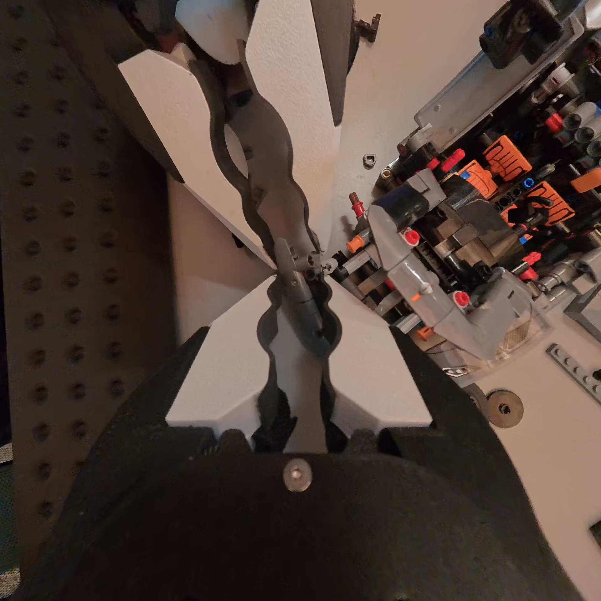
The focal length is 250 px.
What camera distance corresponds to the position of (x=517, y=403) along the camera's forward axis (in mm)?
162

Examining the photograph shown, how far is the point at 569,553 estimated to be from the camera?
158 millimetres

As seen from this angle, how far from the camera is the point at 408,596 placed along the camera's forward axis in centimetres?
3.7

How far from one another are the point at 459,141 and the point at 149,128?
16.3 centimetres

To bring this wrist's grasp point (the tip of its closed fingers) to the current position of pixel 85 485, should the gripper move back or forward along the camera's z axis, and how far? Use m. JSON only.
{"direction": "back", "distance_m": 0.102}

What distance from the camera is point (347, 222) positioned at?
0.172m

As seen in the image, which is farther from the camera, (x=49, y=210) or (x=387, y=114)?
(x=387, y=114)

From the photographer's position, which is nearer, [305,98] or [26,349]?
[305,98]

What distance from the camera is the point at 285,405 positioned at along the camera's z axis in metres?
0.165

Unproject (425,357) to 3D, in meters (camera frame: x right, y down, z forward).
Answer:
(0.040, 0.018, 0.082)

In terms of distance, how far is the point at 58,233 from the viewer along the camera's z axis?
0.495 feet

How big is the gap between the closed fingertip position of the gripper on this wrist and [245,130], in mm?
113

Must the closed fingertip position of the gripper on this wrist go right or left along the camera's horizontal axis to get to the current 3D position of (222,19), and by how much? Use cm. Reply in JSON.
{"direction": "left", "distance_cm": 2.9}

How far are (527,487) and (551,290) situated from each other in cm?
12.8

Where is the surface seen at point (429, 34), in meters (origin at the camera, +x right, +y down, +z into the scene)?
(0.090, -0.187, 0.177)

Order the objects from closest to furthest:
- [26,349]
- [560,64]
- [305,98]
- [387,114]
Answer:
1. [305,98]
2. [560,64]
3. [26,349]
4. [387,114]

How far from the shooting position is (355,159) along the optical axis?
17.4 cm

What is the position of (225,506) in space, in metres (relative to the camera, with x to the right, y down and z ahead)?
(-0.013, 0.037, 0.045)

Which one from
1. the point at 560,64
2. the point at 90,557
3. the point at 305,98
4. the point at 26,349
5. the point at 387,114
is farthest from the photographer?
the point at 387,114

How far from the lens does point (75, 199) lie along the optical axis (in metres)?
0.152

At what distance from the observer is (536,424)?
163 millimetres

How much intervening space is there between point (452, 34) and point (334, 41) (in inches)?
6.49

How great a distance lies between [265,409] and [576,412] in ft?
0.700

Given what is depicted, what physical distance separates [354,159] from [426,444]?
0.175m

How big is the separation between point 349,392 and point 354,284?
90mm

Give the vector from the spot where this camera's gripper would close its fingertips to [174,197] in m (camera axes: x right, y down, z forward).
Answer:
(-0.087, -0.056, 0.021)

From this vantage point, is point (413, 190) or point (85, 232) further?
point (85, 232)
